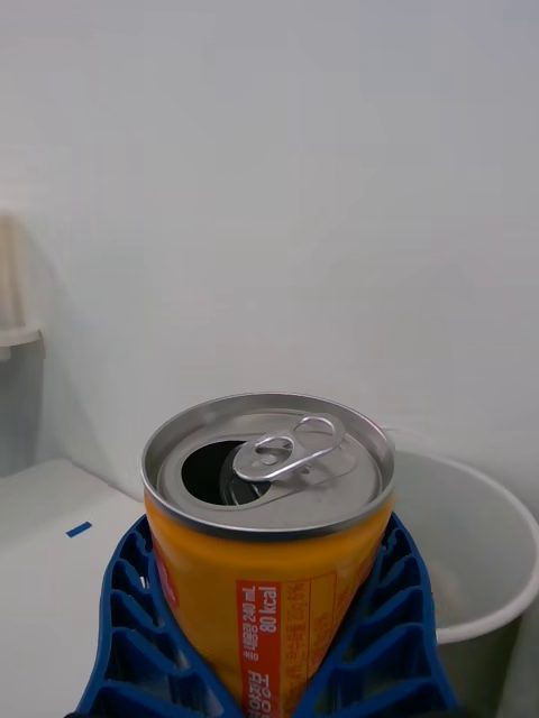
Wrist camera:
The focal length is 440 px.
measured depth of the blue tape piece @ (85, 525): 64.9 cm
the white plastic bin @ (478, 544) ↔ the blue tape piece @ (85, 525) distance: 55.1 cm
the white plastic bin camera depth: 31.2 cm
